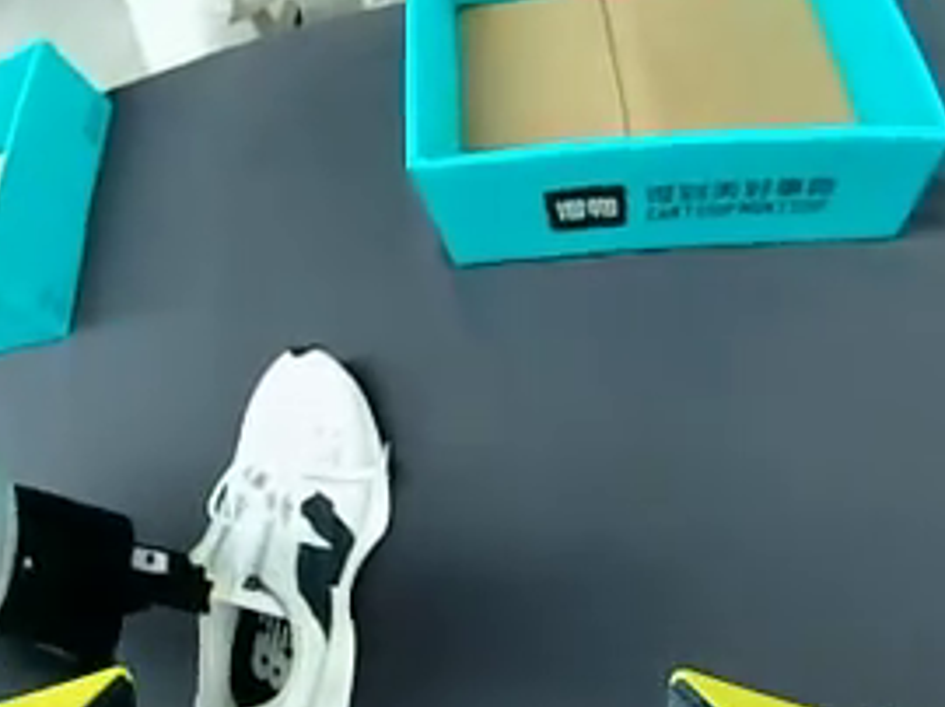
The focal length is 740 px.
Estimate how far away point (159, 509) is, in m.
0.604
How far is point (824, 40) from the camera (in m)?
0.535
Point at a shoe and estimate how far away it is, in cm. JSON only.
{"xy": [299, 502], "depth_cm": 49.3}
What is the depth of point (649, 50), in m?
0.581
